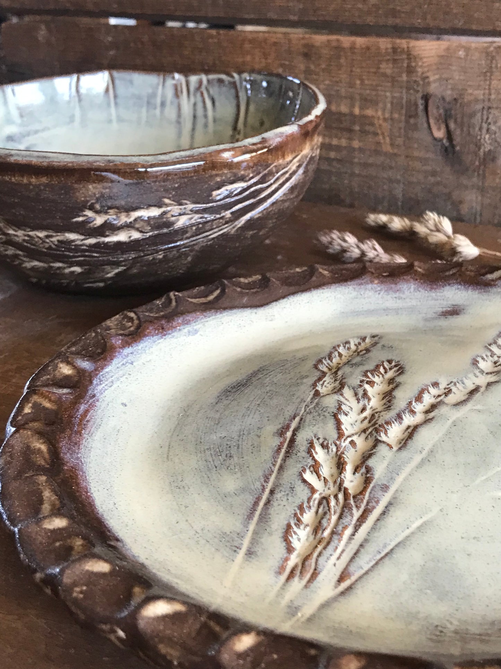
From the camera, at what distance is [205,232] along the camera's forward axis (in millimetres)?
498

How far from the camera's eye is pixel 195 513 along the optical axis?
0.31 metres

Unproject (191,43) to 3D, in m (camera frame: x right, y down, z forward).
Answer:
(-0.08, -0.41, 0.86)

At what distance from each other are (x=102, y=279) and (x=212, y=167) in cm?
14

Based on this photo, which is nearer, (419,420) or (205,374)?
(419,420)

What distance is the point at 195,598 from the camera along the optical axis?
0.26 meters

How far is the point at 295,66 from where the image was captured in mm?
812

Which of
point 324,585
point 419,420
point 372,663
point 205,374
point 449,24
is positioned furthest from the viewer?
point 449,24

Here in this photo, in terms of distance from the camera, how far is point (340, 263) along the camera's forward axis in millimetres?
633

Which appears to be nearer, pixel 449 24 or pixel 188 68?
pixel 449 24

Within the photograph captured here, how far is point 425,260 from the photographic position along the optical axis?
64 centimetres

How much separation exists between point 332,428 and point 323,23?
615mm

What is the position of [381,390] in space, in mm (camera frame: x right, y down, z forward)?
(85, 36, 389)

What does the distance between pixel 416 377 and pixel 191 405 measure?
15 centimetres

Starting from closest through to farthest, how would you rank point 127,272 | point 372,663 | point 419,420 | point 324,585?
point 372,663 < point 324,585 < point 419,420 < point 127,272

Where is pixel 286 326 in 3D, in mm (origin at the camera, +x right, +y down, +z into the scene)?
(28, -6, 471)

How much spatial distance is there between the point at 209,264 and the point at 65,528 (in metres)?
0.31

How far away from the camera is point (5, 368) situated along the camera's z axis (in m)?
0.49

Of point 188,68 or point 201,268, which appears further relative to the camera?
point 188,68

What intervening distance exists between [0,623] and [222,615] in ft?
0.40

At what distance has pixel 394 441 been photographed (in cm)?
34

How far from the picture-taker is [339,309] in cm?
48

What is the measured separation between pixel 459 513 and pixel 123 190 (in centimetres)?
31
